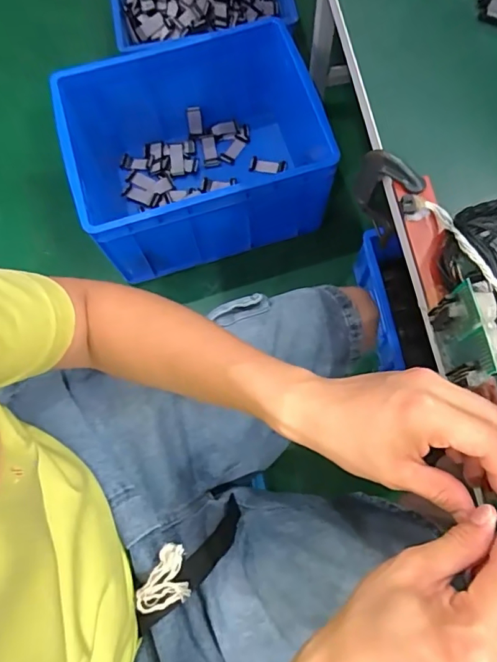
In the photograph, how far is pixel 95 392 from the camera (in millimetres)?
490

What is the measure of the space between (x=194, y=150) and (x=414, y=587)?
1.305 metres

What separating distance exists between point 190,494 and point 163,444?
0.065 meters

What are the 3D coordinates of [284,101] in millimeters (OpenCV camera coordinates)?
(95, -611, 1258)

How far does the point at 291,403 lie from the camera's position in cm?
32.8

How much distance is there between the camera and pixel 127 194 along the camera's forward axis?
4.282 ft

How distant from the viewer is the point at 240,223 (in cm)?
109.5

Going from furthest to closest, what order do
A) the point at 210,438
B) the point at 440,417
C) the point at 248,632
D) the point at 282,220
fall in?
the point at 282,220 > the point at 210,438 > the point at 248,632 > the point at 440,417

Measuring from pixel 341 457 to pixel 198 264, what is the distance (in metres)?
0.959

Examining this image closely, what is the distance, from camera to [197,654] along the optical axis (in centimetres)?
42.8

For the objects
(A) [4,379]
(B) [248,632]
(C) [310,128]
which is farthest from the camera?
(C) [310,128]

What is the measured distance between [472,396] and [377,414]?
0.202 ft

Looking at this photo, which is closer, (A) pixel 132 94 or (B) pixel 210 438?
(B) pixel 210 438

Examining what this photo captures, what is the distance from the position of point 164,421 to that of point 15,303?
0.203m

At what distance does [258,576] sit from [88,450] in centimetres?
21.6

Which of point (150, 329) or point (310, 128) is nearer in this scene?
point (150, 329)

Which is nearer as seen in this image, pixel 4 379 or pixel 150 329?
pixel 4 379

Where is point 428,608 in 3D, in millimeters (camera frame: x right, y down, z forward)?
(93, 144, 251)

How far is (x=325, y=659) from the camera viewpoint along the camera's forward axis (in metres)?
0.274

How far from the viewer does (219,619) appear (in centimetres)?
44.5

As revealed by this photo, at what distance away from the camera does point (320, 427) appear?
1.024 ft

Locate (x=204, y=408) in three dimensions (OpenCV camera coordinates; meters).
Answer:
(-0.048, 0.083, 0.522)

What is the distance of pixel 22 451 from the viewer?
33.8 cm
